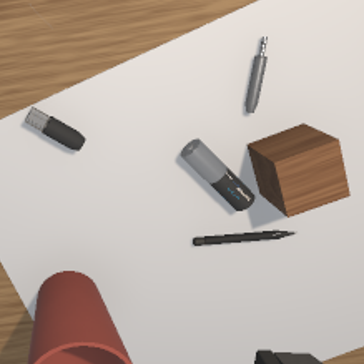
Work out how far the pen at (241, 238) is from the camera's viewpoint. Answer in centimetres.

42.8 centimetres

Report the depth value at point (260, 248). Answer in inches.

17.5 inches

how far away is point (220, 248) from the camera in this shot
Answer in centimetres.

43.4 centimetres

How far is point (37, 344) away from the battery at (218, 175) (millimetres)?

179 millimetres

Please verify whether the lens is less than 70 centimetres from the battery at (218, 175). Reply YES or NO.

YES

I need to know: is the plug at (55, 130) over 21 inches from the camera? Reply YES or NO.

NO

